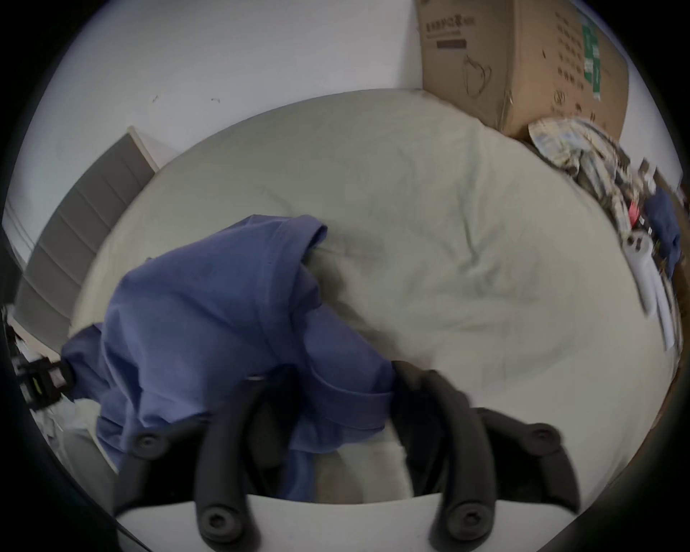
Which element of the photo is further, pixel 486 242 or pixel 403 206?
pixel 403 206

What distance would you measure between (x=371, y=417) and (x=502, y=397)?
0.08 meters

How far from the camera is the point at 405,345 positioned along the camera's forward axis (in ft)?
0.37

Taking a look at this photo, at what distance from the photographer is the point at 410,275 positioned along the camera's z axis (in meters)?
0.14

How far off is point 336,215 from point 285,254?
3.26 inches

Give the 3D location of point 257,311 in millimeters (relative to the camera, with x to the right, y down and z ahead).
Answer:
(-50, 20, 110)

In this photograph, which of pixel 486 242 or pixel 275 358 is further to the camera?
pixel 486 242

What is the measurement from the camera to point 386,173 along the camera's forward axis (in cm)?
20.6

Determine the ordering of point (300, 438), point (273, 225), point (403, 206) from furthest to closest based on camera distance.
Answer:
1. point (403, 206)
2. point (273, 225)
3. point (300, 438)

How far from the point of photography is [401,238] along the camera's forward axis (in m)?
0.15

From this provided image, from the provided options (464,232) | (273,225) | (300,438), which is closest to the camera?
(300,438)

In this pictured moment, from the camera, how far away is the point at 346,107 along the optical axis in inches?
16.44

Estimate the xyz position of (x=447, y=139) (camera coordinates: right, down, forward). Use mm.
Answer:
(158, -211, 245)

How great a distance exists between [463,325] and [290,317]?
10.5cm

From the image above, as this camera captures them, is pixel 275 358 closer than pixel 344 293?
Yes

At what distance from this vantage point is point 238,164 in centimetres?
31.2

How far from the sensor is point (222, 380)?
3.73 inches

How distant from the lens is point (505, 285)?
11.9 cm

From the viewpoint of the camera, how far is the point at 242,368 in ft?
0.33

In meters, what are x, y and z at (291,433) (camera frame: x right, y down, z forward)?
(-0.028, 0.084, 0.086)

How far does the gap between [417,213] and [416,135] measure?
0.20 meters

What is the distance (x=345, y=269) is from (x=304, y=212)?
3.26 inches

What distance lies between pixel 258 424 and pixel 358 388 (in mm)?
51
